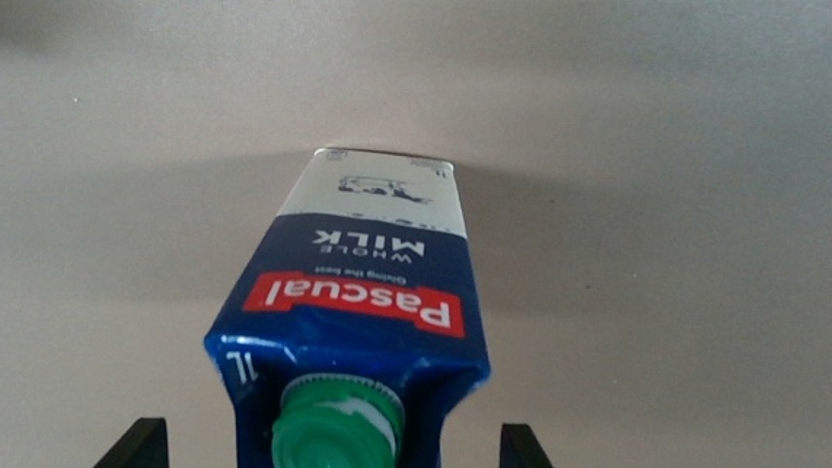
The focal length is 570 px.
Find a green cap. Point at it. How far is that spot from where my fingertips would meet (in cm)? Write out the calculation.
Where the fingertips would meet: at (334, 454), depth: about 16.4 cm
Green cap: at (338, 427), depth: about 11.6 cm
Forward = object depth - fingertip depth = 11.6 - 16.4 = -4.8 cm
Right of the fingertips: about 0.4 cm
Down from the fingertips: about -2.4 cm
Distance = sqrt(forward^2 + right^2 + down^2) = sqrt((-4.8)^2 + 0.4^2 + (-2.4)^2) = 5.4 cm
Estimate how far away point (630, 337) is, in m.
0.34
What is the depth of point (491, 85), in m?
0.29
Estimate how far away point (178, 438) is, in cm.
39.0
